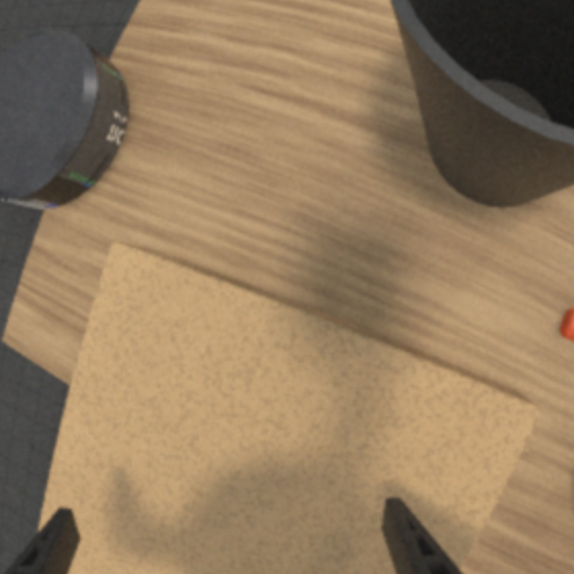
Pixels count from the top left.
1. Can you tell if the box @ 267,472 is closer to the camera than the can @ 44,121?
yes
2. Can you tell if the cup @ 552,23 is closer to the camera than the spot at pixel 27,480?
yes
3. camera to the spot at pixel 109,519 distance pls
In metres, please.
about 0.178 metres
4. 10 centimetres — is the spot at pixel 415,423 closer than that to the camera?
no
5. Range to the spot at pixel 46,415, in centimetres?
about 23.0 centimetres
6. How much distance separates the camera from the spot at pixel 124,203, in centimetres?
about 22.3 centimetres
